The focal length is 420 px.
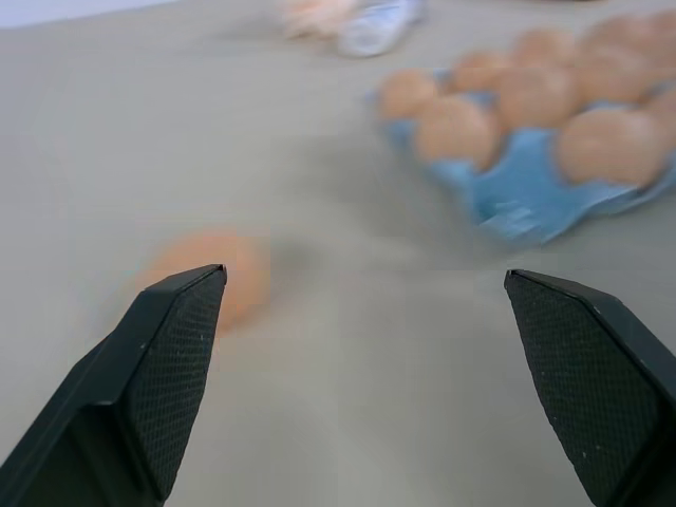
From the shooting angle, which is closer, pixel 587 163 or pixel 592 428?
pixel 592 428

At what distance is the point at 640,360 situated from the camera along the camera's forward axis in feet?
0.200

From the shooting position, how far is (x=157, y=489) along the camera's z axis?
0.215 feet

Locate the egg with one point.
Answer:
(245, 277)

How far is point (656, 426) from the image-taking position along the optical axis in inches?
2.27

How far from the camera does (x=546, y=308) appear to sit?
85 mm

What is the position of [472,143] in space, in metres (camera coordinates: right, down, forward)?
(0.064, -0.054, 0.199)

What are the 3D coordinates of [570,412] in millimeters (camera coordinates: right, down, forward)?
(42, 29, 75)

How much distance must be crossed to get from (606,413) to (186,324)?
0.073m

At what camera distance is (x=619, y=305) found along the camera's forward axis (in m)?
0.073

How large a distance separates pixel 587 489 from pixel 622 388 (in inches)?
0.84

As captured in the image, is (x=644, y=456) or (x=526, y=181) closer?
(x=644, y=456)

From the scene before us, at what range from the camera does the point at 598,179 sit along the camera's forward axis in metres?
0.180

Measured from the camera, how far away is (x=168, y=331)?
0.069m

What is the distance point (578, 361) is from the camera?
7.3 cm

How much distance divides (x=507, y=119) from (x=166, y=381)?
19.7cm
